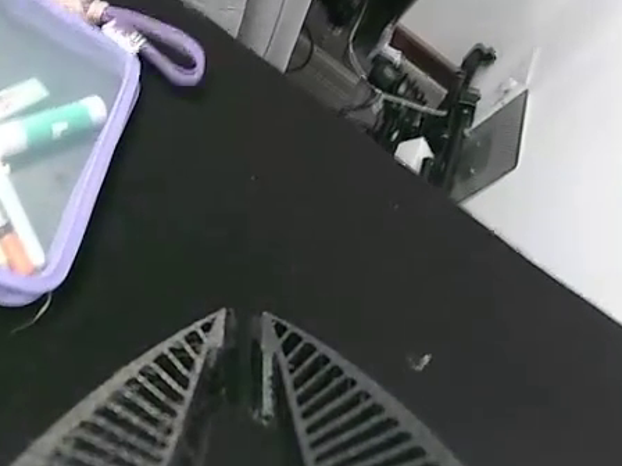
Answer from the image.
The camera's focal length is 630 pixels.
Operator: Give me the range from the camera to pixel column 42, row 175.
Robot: ~40.3 centimetres
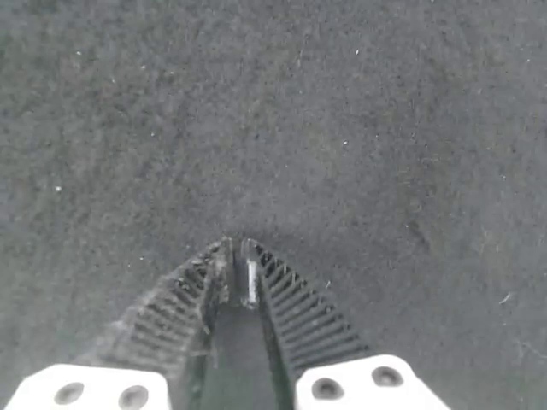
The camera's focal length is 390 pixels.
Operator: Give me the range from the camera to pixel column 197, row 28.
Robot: ~13.7 centimetres
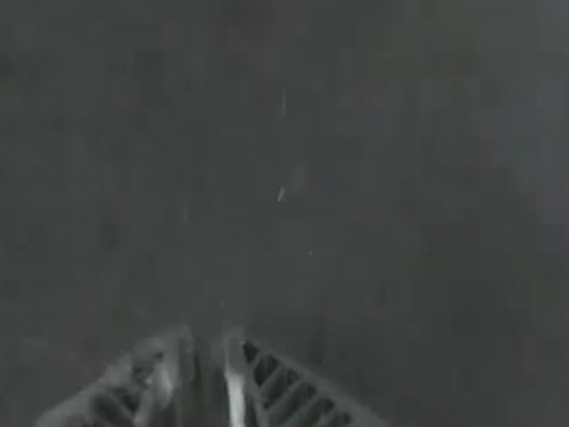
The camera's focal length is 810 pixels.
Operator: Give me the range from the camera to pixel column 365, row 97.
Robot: ~19.6 centimetres
